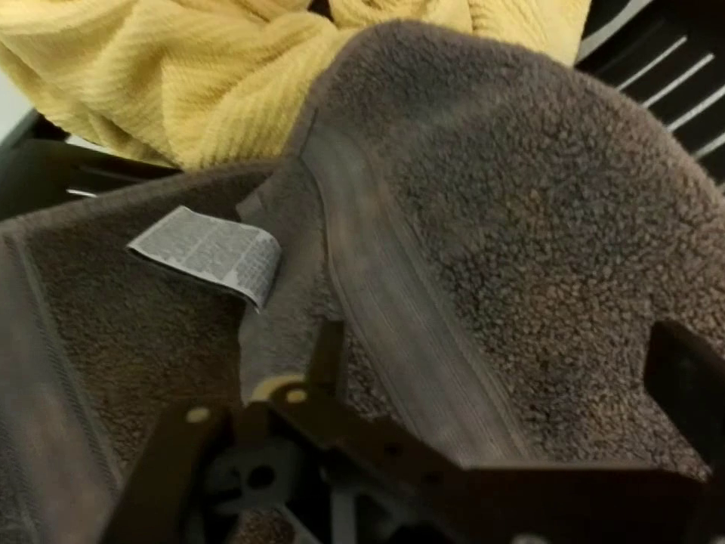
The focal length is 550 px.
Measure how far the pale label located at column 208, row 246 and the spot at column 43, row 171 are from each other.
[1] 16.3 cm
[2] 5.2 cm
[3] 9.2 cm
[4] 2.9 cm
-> [1]
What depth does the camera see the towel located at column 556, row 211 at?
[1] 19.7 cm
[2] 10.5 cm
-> [1]
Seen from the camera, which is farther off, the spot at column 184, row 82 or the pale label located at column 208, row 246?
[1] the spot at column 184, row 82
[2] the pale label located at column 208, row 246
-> [1]
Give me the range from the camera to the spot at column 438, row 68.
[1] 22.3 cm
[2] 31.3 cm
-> [1]
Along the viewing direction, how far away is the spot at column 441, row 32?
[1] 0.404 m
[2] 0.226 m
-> [2]
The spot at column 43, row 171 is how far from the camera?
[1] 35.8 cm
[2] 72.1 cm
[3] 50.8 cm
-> [1]
